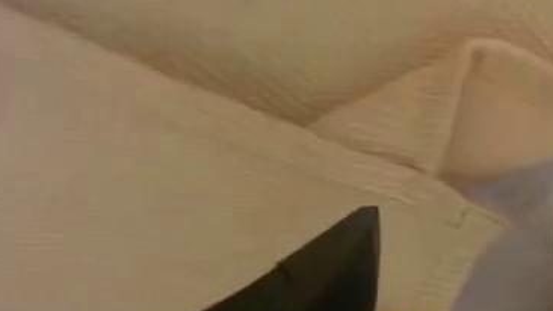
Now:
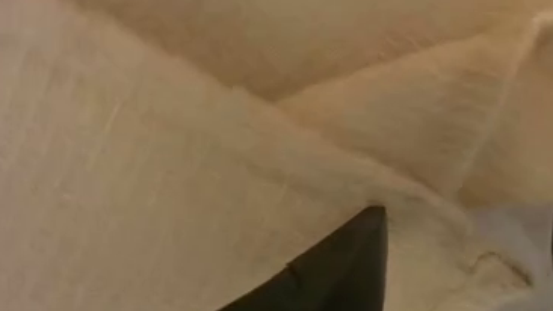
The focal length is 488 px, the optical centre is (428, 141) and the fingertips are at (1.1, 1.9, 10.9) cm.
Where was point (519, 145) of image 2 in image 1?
[475, 130]
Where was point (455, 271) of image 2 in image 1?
[447, 228]
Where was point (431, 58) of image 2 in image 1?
[408, 77]
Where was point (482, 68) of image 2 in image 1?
[445, 79]
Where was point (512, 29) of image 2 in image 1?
[455, 53]
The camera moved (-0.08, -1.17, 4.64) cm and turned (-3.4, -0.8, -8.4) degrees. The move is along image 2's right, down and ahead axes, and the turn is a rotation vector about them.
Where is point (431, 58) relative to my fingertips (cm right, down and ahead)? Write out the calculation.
In image 1: (408, 77)
Lens distortion: small
Corrected for the turn = (408, 77) rotated by (3.4, 0.8, 8.4) degrees = (426, 46)
Parallax in y = 46 − 58 = -12 px
Pixels from centre = 46 − 141 = -95 px
Depth = (focal length × move down − pixels from centre × move ahead) ÷ parallax = (488 × (-1.17) − (-95) × 4.64) ÷ (-12) = (-570.96 − (-440.8)) ÷ (-12) = -130.16 ÷ (-12) = 10.8 cm
Right of the camera = (x − centre x) × depth ÷ focal length = (431 − 428) × 10.8 ÷ 488 = 0.1 cm
Down from the camera = (y − centre y) × depth ÷ focal length = (58 − 141) × 10.8 ÷ 488 = -1.8 cm
Offset = (right, down, depth) − fingertips = (0.1, -1.8, 10.8) − (1.1, 1.9, 10.9) = (-1.0, -3.7, -0.1) cm
Is that point where the fingertips would close? no
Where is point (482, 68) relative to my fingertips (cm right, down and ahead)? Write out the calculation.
In image 1: (445, 79)
Lens distortion: small
Corrected for the turn = (445, 79) rotated by (3.4, 0.8, 8.4) degrees = (463, 53)
Parallax in x = 463 − 482 = -19 px
Pixels from centre = 463 − 428 = 35 px
Depth = (focal length × move right − pixels from centre × move ahead) ÷ parallax = (488 × (-0.08) − 35 × 4.64) ÷ (-19) = (-39.04 − 162.4) ÷ (-19) = -201.44 ÷ (-19) = 10.6 cm
Right of the camera = (x − centre x) × depth ÷ focal length = (482 − 428) × 10.6 ÷ 488 = 1.2 cm
Down from the camera = (y − centre y) × depth ÷ focal length = (68 − 141) × 10.6 ÷ 488 = -1.6 cm
Offset = (right, down, depth) − fingertips = (1.2, -1.6, 10.6) − (1.1, 1.9, 10.9) = (0.1, -3.5, -0.3) cm
Is that point where the fingertips would close? no
